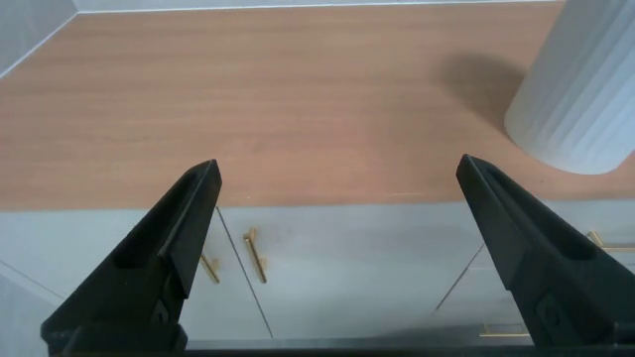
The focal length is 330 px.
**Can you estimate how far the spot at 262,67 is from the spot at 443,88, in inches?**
Around 12.9 in

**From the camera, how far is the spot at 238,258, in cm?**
Around 56.4 cm

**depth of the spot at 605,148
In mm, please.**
Around 386 mm

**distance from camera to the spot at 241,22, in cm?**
Around 73.4 cm

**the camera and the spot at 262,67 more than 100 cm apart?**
No

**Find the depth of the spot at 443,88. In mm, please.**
Around 565 mm

